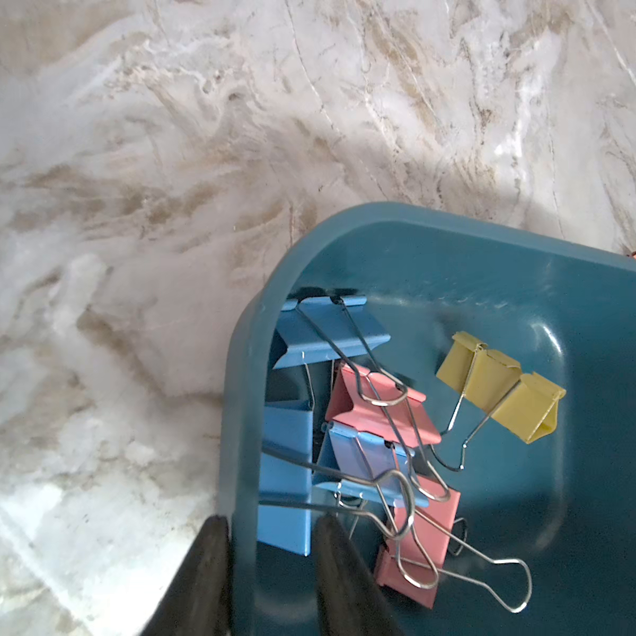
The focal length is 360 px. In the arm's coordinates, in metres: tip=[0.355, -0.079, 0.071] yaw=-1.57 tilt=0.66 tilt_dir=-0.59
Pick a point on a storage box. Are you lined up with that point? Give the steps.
Storage box: pixel (598, 286)
Where the gripper would land if lowered straight down: (218, 464)
Error right in the image ≈ 0.171 m
Error up in the image ≈ 0.074 m
Image right, in the arm's axes = (cos(yaw), sin(yaw)) = (cos(-1.57), sin(-1.57)) = (0.001, -1.000)
Image up, in the arm's axes = (-sin(yaw), cos(yaw)) = (1.000, 0.001)
Move = error right * image right + error up * image up = 0.171 * (0.001, -1.000) + 0.074 * (1.000, 0.001) = (0.074, -0.171) m
Target = tip + move = (0.355, -0.079) + (0.074, -0.171) = (0.429, -0.250) m
Length of the move = sqrt(0.074^2 + (-0.171)^2) = 0.186 m
Lined up (within 0.02 m)? 0.186 >= 0.02, so no
